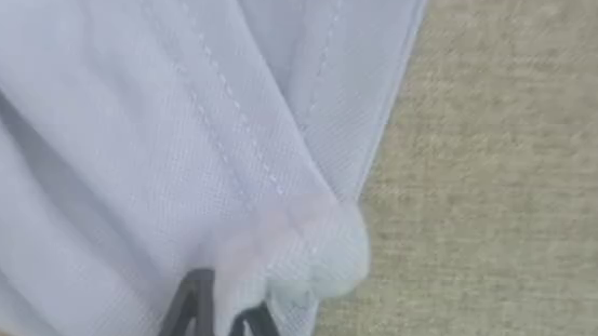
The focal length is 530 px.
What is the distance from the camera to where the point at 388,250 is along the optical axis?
111mm

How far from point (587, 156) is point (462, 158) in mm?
22

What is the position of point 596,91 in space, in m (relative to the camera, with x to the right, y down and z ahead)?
(0.054, -0.014, 0.110)

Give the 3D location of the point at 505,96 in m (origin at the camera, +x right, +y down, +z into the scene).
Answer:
(0.038, -0.013, 0.111)

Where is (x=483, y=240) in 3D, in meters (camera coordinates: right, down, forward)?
(0.035, 0.014, 0.110)

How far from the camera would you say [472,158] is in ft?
0.36

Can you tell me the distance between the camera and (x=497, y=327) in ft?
0.36

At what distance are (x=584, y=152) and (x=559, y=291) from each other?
0.086 ft

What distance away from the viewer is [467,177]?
111 mm

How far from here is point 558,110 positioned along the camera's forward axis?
0.11 metres

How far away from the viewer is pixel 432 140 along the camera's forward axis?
0.11m

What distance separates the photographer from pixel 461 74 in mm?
112

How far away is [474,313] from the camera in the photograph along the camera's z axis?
10.9cm

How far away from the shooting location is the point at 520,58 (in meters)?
0.11
